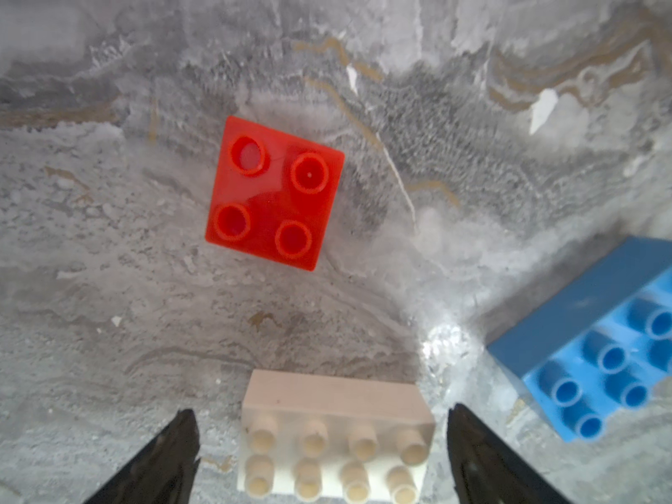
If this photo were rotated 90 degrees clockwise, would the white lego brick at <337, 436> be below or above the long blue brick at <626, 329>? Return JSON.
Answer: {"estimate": "above"}
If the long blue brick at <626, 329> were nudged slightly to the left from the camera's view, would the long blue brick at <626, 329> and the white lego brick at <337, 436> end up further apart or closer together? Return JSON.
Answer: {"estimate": "closer together"}
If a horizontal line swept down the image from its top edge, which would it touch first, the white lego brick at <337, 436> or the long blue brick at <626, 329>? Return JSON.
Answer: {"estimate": "the long blue brick"}
